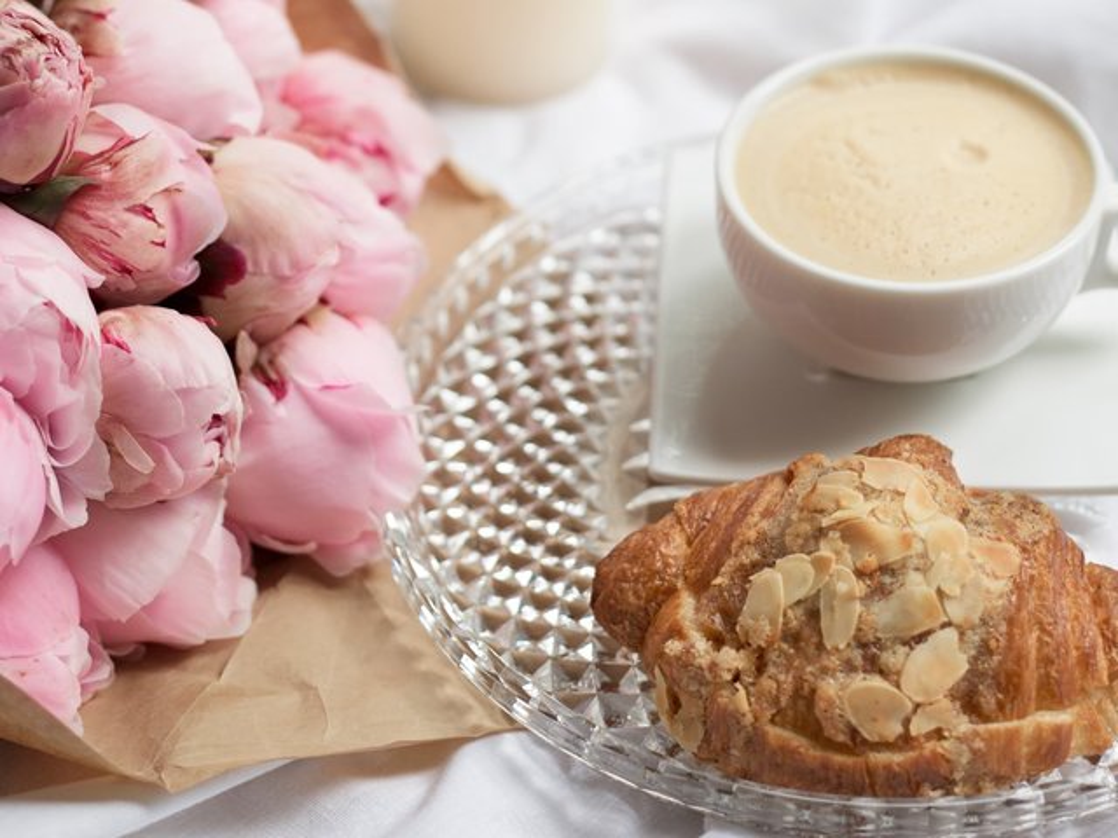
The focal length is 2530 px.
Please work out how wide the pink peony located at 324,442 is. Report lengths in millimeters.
56 millimetres.

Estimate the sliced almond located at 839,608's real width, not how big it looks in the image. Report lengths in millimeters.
8 millimetres.

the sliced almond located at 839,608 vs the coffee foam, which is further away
The coffee foam.

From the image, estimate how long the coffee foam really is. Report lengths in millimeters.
87 millimetres.

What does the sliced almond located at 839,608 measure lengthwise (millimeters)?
17 millimetres.

